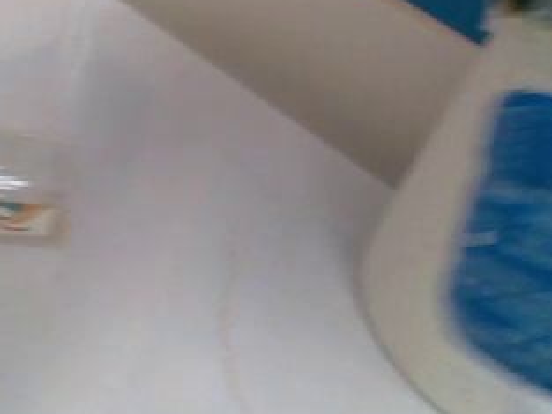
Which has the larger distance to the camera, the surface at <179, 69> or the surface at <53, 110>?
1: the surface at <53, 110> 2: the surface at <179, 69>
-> 2
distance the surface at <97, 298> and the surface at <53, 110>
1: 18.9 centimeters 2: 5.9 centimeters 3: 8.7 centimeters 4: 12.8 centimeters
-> 1
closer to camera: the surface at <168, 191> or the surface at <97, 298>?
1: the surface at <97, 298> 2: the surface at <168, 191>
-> 1
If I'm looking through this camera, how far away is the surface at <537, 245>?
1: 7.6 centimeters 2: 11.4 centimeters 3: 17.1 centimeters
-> 2
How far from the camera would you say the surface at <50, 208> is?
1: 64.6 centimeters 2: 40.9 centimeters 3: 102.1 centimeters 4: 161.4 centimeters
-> 2
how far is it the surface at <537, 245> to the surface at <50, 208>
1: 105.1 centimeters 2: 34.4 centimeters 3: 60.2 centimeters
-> 2
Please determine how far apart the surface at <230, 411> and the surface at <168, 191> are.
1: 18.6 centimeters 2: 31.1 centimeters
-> 1
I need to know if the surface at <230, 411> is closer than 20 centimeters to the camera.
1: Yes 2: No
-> 2
